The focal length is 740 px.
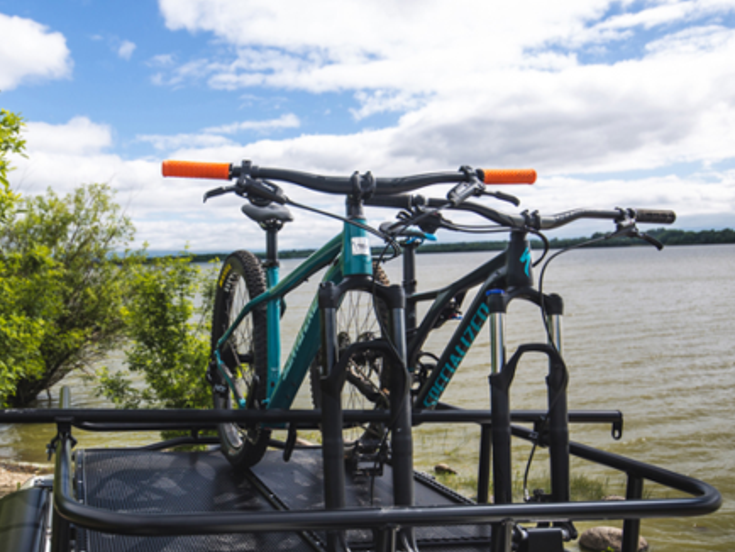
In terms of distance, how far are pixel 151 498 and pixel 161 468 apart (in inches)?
18.5

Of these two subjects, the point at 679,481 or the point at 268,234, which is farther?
the point at 268,234

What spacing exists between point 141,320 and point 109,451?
20.1 feet

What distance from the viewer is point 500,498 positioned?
2.68 metres

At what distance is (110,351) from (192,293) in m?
6.38

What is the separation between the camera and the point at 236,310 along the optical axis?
5.06m

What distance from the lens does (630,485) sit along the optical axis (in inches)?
91.1

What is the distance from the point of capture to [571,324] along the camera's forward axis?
2731cm

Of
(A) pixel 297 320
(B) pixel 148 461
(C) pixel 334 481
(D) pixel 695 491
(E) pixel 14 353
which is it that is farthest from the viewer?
(E) pixel 14 353

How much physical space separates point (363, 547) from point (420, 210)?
54.7 inches

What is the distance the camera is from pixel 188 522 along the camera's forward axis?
128 centimetres

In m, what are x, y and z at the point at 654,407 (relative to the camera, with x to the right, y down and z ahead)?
(5.70, 2.64, 15.11)

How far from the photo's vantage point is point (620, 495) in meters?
10.9

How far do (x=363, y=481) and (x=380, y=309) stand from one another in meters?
1.17

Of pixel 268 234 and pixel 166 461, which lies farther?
pixel 268 234

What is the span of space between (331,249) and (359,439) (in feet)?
4.78

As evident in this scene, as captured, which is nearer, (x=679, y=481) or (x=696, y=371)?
(x=679, y=481)

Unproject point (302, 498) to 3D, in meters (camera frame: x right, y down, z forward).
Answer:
(-0.29, 1.00, 3.27)

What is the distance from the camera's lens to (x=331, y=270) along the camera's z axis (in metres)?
3.35

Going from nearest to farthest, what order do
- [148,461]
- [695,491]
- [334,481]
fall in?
1. [695,491]
2. [334,481]
3. [148,461]

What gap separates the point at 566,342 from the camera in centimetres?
2246

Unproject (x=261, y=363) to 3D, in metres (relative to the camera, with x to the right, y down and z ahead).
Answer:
(-0.59, 0.48, 4.05)

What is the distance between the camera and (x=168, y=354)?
9.44m
